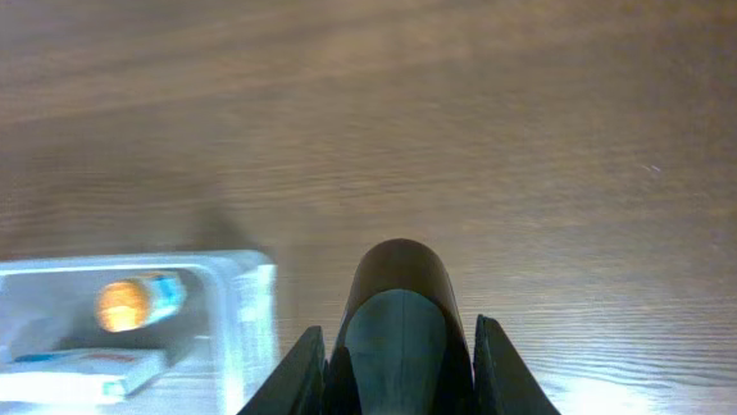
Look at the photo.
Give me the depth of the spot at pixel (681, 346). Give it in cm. 31.3 cm.
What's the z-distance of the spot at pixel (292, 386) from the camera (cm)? 6.6 cm.
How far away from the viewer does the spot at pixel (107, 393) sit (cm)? 33.8 cm.
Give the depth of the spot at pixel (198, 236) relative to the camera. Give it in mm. 374 mm.
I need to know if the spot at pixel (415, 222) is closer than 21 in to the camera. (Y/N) Y.
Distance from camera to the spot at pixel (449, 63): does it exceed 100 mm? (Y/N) Y.
